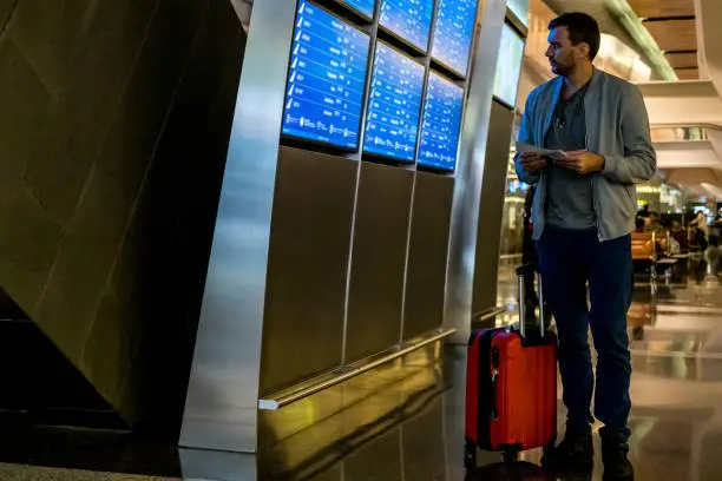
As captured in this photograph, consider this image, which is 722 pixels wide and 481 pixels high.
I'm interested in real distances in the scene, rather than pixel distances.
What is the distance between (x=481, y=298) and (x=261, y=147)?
541 cm

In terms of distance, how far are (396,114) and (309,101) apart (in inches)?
62.7

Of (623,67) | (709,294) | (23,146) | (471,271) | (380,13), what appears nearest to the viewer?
(23,146)

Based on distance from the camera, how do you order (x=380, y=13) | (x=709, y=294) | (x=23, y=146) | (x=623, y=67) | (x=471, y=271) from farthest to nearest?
1. (x=623, y=67)
2. (x=709, y=294)
3. (x=471, y=271)
4. (x=380, y=13)
5. (x=23, y=146)

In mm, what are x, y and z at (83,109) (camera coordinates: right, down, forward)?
(-1307, -619, 4035)

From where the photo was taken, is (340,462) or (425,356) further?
(425,356)

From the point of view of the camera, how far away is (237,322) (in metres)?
4.23

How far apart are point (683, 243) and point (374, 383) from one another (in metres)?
33.1

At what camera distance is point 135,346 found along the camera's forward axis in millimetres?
4629

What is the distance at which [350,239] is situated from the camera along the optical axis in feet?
17.9

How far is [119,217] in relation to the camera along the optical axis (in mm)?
4383

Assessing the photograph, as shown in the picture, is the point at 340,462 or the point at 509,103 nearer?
the point at 340,462

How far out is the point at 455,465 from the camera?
161 inches

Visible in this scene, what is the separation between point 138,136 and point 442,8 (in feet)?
10.6

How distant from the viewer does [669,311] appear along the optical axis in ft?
39.5

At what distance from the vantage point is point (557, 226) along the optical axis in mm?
4223

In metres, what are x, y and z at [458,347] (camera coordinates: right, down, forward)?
(0.94, 1.03, 8.25)

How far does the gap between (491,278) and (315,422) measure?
188 inches

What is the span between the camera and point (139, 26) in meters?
4.39

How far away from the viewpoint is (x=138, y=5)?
4.38m

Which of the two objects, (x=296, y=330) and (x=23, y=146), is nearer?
(x=23, y=146)

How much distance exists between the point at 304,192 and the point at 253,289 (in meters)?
0.72

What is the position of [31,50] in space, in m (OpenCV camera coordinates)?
(-1.40, -0.81, 3.65)
